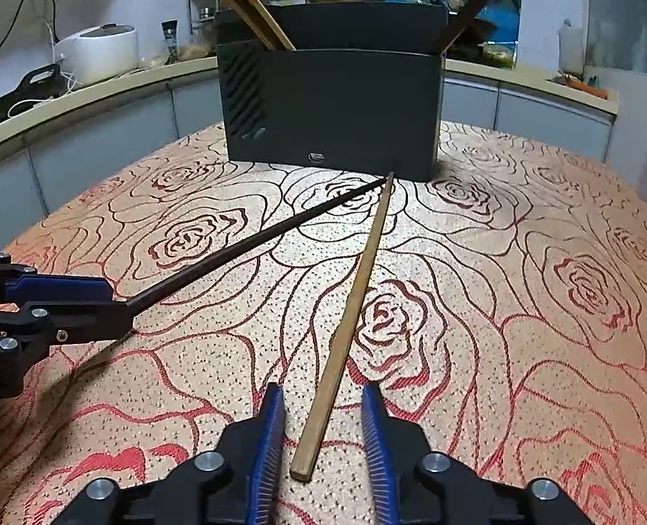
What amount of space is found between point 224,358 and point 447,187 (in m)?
0.243

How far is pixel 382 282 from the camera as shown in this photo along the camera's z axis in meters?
0.188

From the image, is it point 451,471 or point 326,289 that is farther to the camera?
point 326,289

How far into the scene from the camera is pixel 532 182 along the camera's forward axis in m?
0.333

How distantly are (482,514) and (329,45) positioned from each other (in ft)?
1.193

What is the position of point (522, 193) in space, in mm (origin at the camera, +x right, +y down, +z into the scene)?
(188, -71, 306)

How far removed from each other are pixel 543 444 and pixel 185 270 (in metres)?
0.193

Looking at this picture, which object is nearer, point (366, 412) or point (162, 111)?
point (366, 412)

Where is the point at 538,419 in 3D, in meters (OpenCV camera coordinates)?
(0.085, 0.059, 0.115)

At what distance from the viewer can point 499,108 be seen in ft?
3.129

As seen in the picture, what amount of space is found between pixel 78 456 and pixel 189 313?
8.8cm

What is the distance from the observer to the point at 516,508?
0.198 ft

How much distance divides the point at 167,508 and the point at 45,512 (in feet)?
0.267

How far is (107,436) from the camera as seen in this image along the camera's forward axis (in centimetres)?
11.0

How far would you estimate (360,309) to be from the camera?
0.171m

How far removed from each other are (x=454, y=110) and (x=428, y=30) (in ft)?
2.824

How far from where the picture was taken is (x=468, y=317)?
166 mm

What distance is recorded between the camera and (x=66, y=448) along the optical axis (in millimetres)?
103

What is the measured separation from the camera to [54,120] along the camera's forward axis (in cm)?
54.6

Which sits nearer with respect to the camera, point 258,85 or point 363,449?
point 363,449

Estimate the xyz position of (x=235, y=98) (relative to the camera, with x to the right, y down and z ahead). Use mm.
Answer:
(-86, -166, 329)

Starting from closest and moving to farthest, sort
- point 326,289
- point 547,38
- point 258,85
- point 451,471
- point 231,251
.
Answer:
point 451,471, point 326,289, point 231,251, point 258,85, point 547,38

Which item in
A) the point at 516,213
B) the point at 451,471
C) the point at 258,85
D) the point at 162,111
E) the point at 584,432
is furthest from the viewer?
the point at 162,111
